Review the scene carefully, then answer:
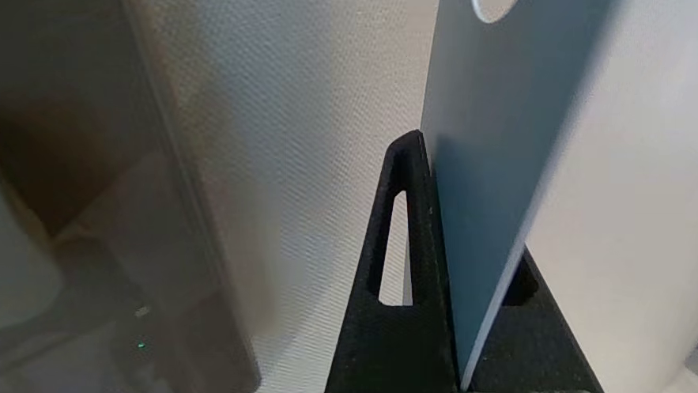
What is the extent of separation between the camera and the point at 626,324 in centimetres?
54.9

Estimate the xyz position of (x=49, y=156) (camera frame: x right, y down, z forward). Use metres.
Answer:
(-0.070, -0.010, 0.123)

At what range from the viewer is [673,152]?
38.8 cm

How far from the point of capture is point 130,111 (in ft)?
0.425

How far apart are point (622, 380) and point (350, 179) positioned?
66.3cm

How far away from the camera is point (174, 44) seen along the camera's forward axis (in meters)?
0.135

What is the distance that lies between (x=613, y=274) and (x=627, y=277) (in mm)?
43

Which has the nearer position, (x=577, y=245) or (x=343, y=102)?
(x=343, y=102)

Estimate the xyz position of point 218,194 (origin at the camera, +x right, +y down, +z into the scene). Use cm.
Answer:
(-4.2, -0.1, 16.8)

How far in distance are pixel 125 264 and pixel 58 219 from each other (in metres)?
0.025

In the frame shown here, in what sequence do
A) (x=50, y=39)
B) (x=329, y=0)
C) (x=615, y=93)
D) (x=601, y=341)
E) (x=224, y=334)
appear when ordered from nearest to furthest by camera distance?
(x=50, y=39), (x=329, y=0), (x=224, y=334), (x=615, y=93), (x=601, y=341)

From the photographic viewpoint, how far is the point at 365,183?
203 millimetres

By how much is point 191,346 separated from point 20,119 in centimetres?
10.0

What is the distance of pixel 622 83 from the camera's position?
287 millimetres

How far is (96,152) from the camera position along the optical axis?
12.9 cm

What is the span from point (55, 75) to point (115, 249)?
5.2 cm

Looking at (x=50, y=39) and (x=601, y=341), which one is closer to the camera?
(x=50, y=39)

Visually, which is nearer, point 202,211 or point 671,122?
point 202,211

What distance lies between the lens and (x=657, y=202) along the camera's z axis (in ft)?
1.377

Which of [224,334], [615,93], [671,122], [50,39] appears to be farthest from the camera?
[671,122]

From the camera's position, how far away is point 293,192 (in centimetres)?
18.5

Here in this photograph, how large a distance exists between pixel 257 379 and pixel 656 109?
30.0 centimetres

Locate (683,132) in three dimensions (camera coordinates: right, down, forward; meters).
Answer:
(0.258, -0.049, 0.381)
